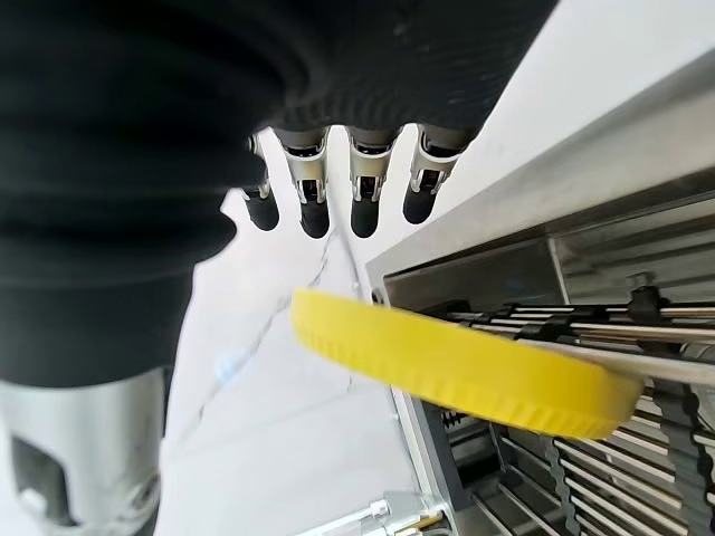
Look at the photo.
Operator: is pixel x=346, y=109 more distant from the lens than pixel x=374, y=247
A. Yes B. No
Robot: B
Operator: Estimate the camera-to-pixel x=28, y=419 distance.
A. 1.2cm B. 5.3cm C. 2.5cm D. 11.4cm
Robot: B
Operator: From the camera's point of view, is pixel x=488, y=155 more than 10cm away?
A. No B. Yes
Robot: B
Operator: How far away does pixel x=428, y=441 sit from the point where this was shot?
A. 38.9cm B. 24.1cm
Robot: A
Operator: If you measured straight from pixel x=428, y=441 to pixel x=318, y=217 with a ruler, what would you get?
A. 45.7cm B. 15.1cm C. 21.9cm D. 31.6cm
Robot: D
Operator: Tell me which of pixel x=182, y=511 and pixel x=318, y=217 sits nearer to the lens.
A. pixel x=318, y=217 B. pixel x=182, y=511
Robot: A
